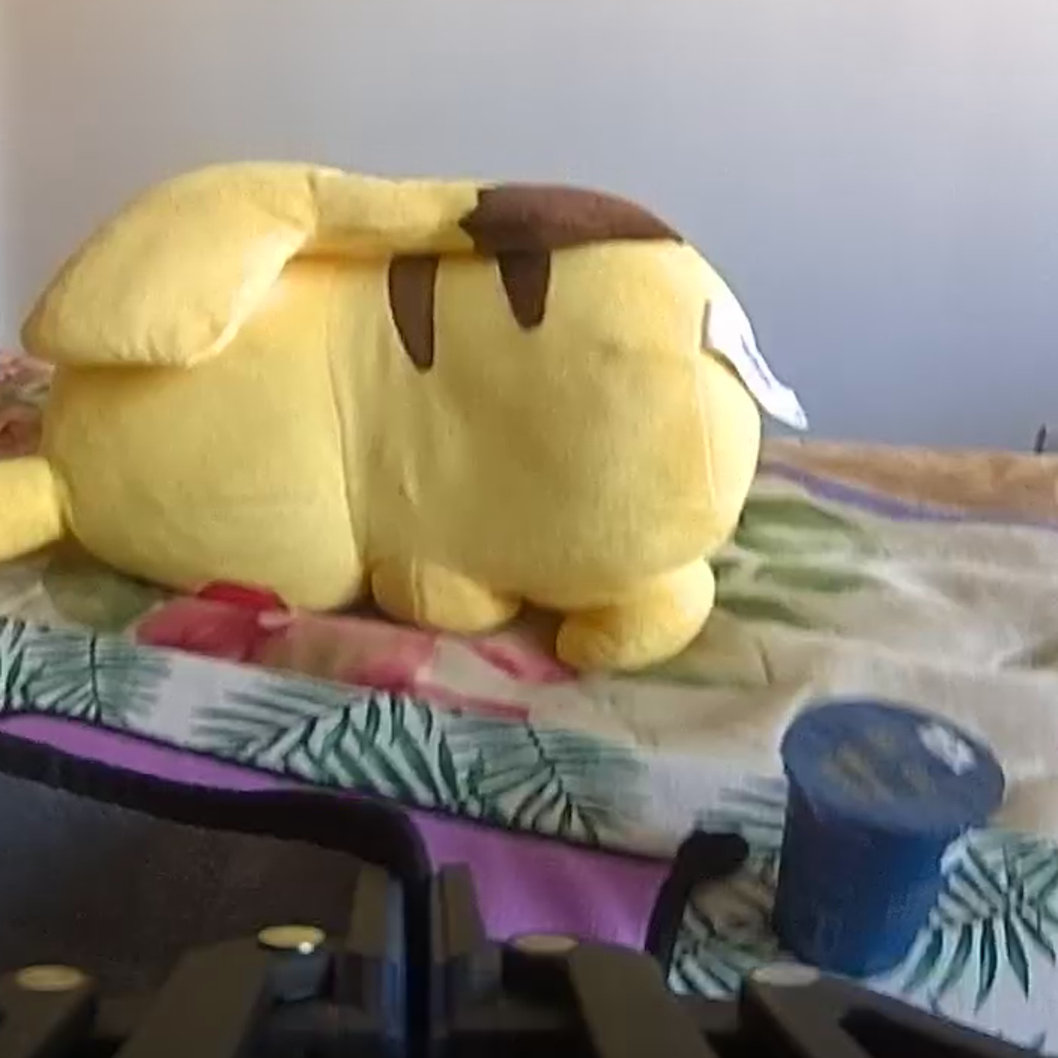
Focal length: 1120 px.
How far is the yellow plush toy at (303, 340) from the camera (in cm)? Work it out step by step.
True span ≈ 21.5 cm
Opposite edges: (277, 593), (322, 169)
Span in pixels = √((322 − 277)² + (593 − 169)²) = 426 px
Depth = focal length × true span / span in pixels = 1120 × 21.5 / 426 = 56.5 cm
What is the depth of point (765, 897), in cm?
34.3
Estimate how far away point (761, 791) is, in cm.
39.3
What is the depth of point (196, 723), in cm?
43.3
